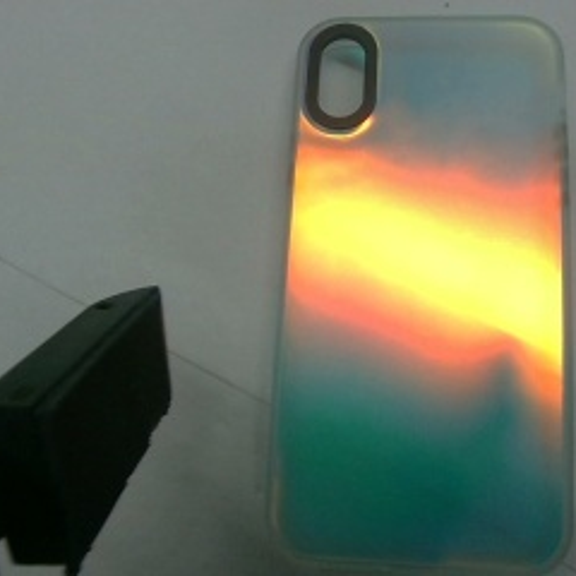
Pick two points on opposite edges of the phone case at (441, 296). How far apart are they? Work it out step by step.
Real size: about 7.7 cm
Endpoints: (282, 296), (567, 296)
Apparent size = 567 - 282 = 285 px
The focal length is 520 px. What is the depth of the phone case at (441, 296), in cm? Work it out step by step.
Distance from the camera = focal length * real size / apparent size = 520 * 7.7 / 285 = 14.0 cm
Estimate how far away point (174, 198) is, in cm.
15.2
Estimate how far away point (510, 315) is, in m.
0.137
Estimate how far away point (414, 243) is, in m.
0.142
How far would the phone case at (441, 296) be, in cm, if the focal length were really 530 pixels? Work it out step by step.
Distance from the camera = focal length * real size / apparent size = 530 * 7.7 / 285 = 14.3 cm
